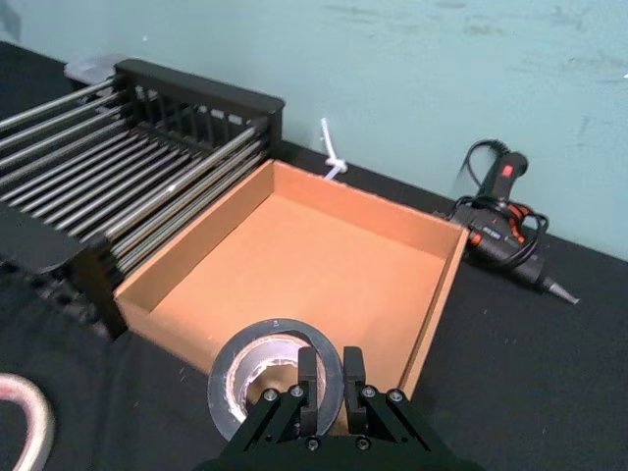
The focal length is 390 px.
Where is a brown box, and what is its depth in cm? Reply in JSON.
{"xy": [310, 249], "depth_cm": 35.3}
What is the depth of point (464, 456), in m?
0.232
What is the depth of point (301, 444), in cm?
11.8
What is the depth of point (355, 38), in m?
0.386
